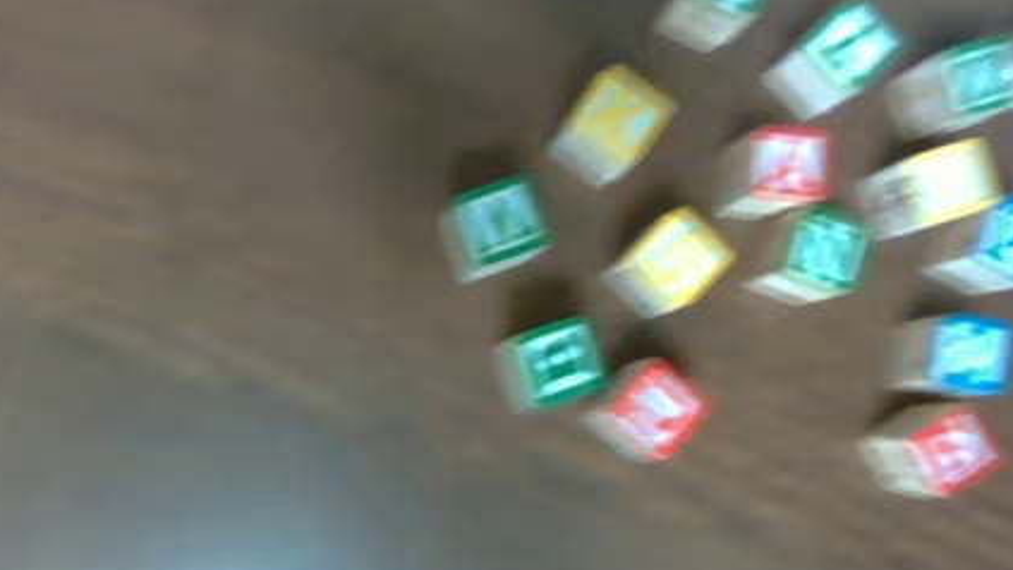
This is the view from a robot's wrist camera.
Question: If we want the blue-lettered block at x=1004, y=257 and the wooden block at x=621, y=113 less likely to touch, which way should the wooden block at x=621, y=113 be nudged sideways in the picture, right or left?
Options: right | left
Answer: left

Question: Which direction should a lid resting on the blue-lettered block at x=1004, y=257 be shifted in the image to cover the red-bordered cube at x=652, y=410 instead, right or left?
Options: right | left
Answer: left

